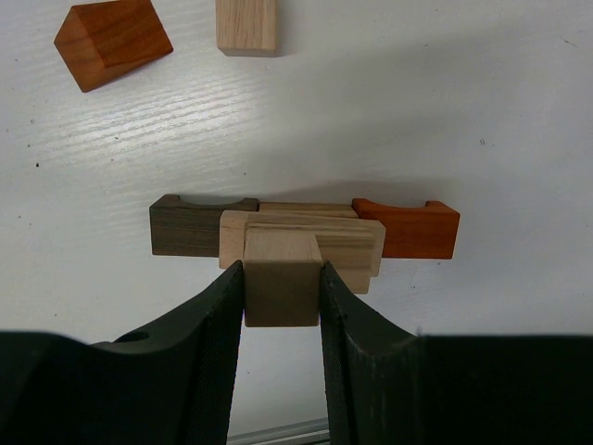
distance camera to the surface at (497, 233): 250mm.
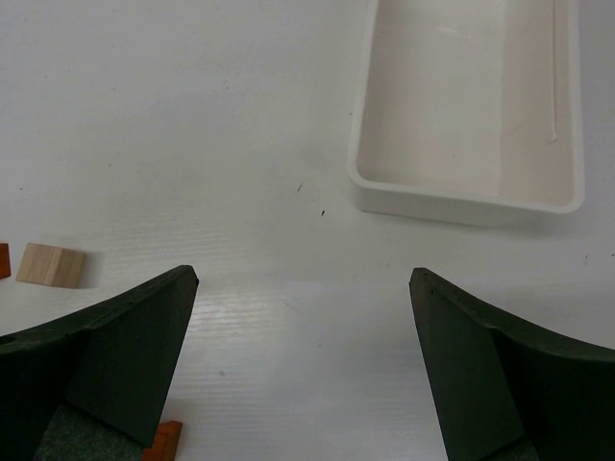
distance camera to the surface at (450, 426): 106mm.
